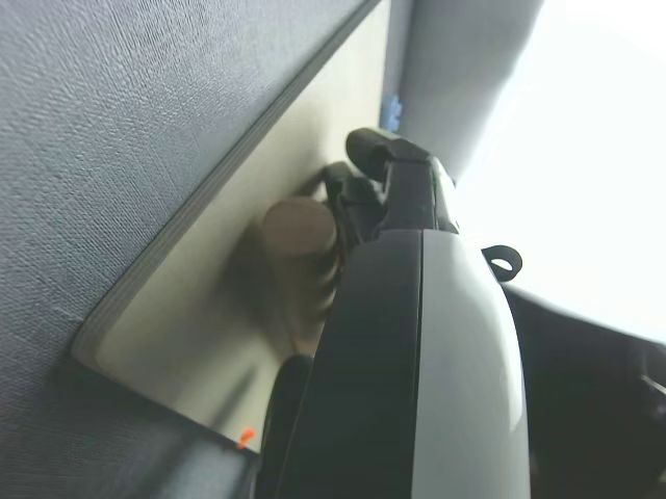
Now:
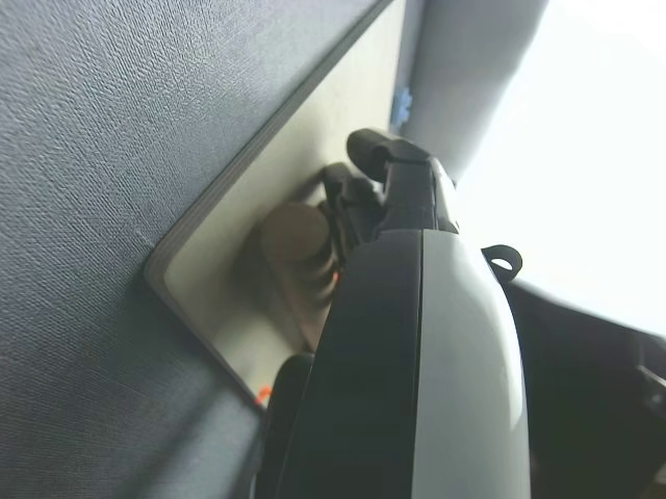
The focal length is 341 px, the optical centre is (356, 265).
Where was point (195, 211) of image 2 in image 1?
[136, 269]
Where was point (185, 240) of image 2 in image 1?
[123, 307]
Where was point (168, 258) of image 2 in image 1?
[100, 332]
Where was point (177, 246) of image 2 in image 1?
[113, 316]
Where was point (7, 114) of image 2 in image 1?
out of view
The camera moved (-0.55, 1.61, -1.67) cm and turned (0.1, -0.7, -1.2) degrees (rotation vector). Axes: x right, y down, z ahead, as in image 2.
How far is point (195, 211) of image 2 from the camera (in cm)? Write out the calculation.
Match in image 1: (136, 269)
Lens distortion: small
Without the rotation = (136, 269) rotated by (-0.1, 0.7, 1.2) degrees = (142, 265)
Shift in y = 265 - 211 = 54 px
Pixels from centre = 265 - 265 = 0 px
Depth = (focal length × move down - pixels from centre × move ahead) / shift = (341 × 1.61 - 0 × (-1.67)) / 54 = (549.01 - 0) / 54 = 549.01 / 54 = 10.2 cm
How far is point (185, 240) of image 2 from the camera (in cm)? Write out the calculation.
Match in image 1: (123, 307)
Lens distortion: small
Without the rotation = (123, 307) rotated by (-0.1, 0.7, 1.2) degrees = (128, 302)
Shift in y = 302 - 240 = 62 px
Pixels from centre = 302 - 265 = 37 px
Depth = (focal length × move down - pixels from centre × move ahead) / shift = (341 × 1.61 - 37 × (-1.67)) / 62 = (549.01 - (-61.79)) / 62 = 610.8 / 62 = 9.9 cm
